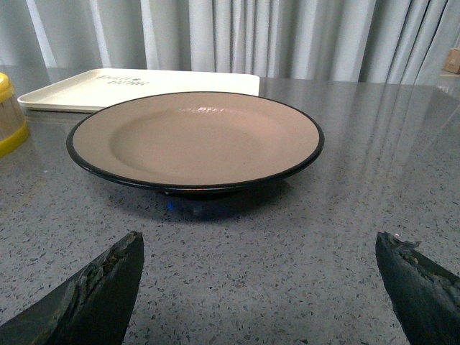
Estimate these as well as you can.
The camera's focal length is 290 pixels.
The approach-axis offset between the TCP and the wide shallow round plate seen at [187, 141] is 21 cm.
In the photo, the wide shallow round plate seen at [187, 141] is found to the left of the gripper.
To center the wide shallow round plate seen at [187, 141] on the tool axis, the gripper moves 5 cm to the left and 5 cm down.
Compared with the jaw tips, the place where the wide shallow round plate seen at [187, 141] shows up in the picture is higher.
